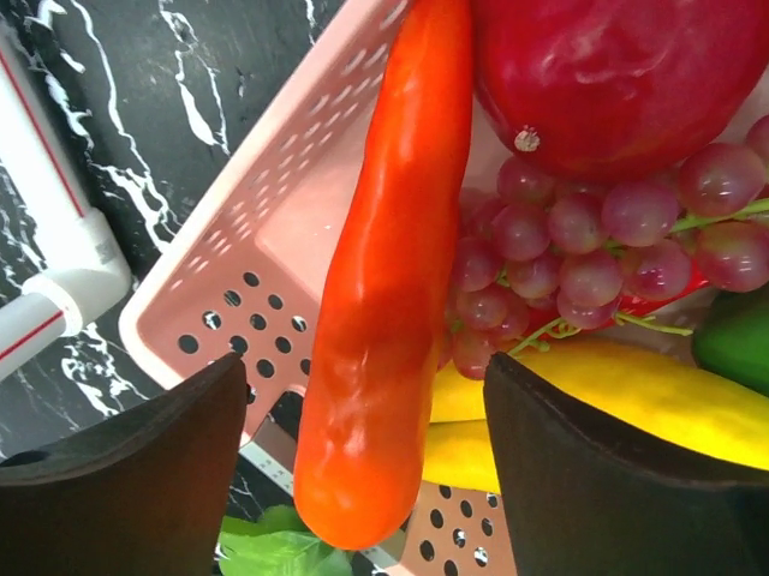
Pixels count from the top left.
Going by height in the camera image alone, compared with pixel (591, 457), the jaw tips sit higher.
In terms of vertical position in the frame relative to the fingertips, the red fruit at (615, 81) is further up.
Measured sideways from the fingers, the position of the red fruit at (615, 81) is 2 inches right.
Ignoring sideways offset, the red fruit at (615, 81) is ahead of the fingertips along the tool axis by 1 inch.
